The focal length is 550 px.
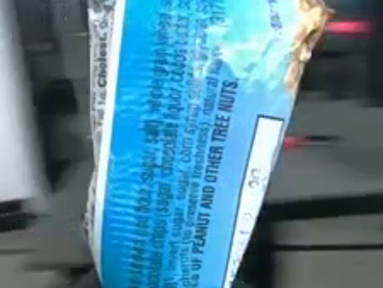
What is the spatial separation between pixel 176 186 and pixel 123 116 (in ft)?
0.040

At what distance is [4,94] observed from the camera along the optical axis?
3.108m

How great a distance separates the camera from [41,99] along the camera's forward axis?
3.288m

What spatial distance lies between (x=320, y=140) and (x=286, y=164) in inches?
6.19

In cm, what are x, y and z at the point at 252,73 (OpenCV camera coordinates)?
(0.8, -0.9, 7.7)

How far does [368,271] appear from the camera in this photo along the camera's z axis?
9.063 feet

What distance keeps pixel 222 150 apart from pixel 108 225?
0.063 feet

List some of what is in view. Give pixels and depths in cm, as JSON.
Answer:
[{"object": "blue granola bar", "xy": [188, 142], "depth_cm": 7.6}]

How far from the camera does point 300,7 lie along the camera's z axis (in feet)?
0.263

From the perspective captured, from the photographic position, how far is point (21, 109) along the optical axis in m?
3.167

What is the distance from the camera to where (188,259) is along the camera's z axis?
8.0 cm

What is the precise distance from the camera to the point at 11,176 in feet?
10.572

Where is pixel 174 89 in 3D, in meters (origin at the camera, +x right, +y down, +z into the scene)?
(-0.003, -0.007, 0.075)

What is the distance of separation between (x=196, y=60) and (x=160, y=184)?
0.68 inches

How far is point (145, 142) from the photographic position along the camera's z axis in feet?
0.249
